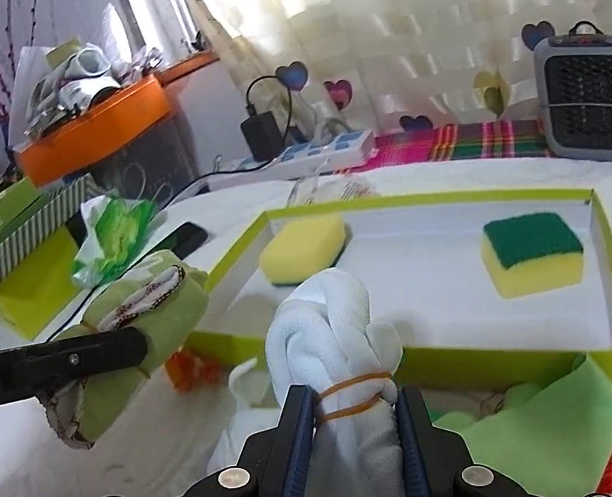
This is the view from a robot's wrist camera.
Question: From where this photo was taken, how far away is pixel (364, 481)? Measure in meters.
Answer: 0.089m

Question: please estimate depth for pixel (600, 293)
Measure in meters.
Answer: 0.201m

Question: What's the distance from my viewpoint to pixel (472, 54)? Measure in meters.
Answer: 0.470m

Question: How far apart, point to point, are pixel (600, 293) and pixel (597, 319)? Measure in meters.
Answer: 0.023m

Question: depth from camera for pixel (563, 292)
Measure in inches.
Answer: 8.4in

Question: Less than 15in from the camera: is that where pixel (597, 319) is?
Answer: yes

